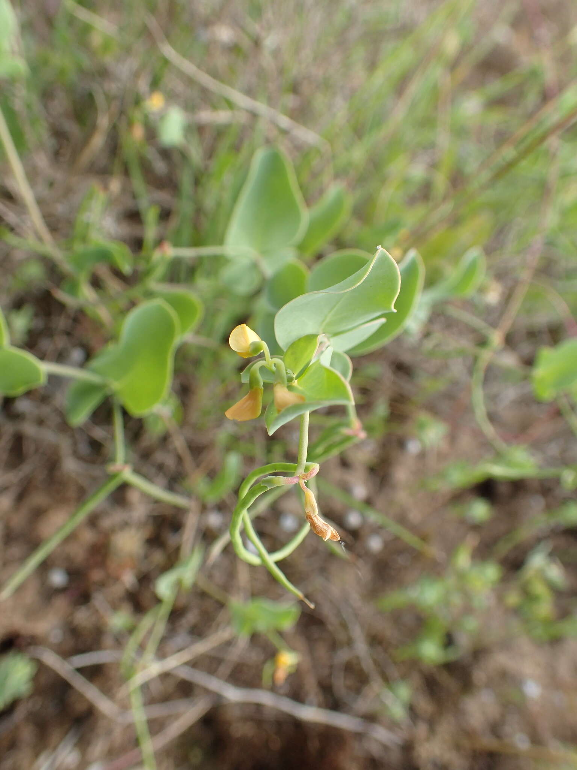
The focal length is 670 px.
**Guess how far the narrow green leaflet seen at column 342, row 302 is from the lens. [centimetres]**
~10.3 cm

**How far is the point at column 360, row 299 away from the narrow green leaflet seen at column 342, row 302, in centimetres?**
~0.3 cm

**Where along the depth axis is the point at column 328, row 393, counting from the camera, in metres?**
~0.100 m

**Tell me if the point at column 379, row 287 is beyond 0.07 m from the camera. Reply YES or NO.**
YES

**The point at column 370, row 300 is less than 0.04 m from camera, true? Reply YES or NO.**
NO

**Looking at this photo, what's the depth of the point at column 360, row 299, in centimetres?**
~10.4 cm

